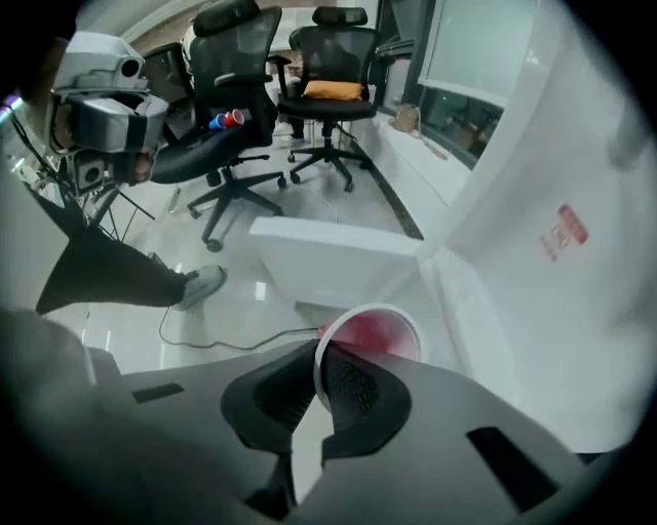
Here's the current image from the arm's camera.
Query: I need to know: is point 222,264 nearer the camera than point 273,233 is? Write 1 for yes and 0 for no.
Result: 0
Query: In terms of distance from the camera, does point 201,221 exceed point 288,176? Write 1 for yes and 0 for no.
Result: 0
Query: Camera distance of point 240,276 in cm? Roughly is fine.
Result: About 61 cm.
Query: what is distance of point 261,324 to the camera
I need it in cm. Roughly is fine.
Result: About 52 cm.
Query: Camera distance of point 439,202 in cm? Roughly is fine.
Result: About 54 cm.
Query: how far point 439,202 from point 261,324
I need it in cm. Roughly is fine.
Result: About 85 cm.
